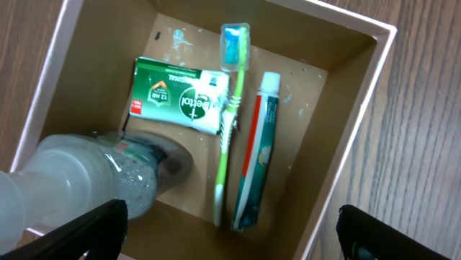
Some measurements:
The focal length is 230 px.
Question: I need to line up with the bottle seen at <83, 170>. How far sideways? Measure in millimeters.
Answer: Left: 74 mm.

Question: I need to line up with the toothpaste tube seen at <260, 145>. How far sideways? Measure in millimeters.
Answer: Right: 26 mm.

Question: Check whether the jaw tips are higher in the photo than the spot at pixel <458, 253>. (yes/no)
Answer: Yes.

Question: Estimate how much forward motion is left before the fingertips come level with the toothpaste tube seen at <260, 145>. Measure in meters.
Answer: ~0.108 m.

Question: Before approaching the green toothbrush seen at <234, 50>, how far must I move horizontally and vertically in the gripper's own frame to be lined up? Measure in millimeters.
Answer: Right: 3 mm / up: 47 mm.

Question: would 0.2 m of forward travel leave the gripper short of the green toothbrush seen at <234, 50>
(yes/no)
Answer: No.

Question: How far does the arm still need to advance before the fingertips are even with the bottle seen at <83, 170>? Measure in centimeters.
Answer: ~2.6 cm.

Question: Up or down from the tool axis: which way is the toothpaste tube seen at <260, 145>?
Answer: Down.

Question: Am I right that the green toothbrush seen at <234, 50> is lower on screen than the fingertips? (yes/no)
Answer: No.

